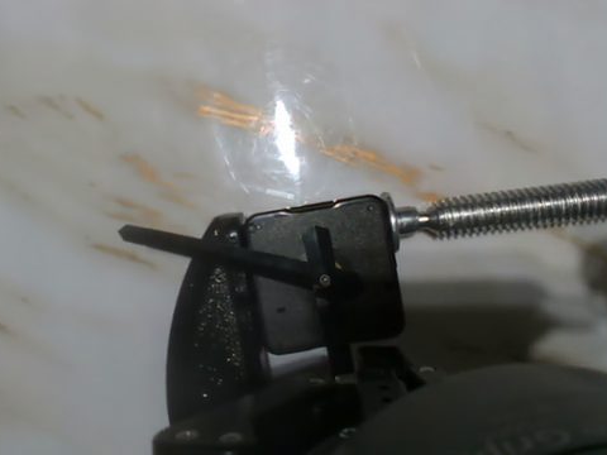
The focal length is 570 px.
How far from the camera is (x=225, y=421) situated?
113 mm

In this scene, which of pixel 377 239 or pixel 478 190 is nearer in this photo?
pixel 377 239

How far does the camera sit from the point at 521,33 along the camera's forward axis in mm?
240

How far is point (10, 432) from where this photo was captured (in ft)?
0.795

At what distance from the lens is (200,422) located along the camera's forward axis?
11.4cm

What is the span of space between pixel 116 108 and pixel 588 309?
21.4cm

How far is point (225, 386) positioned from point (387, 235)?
88 mm

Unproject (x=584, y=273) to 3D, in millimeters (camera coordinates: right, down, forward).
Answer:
(116, 19, 242)

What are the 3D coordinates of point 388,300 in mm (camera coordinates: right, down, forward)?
(32, 28, 218)

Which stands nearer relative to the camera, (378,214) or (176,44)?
(378,214)

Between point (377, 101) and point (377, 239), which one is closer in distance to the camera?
point (377, 239)

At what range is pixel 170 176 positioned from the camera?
0.792 ft

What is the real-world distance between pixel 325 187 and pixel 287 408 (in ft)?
0.429

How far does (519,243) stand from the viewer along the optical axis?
0.241 m

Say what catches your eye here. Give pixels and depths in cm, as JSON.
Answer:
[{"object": "clock", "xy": [300, 273], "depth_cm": 21.3}]

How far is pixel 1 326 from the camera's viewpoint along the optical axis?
0.242 m

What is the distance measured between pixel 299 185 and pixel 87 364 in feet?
0.389

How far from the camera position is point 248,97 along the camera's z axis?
241mm
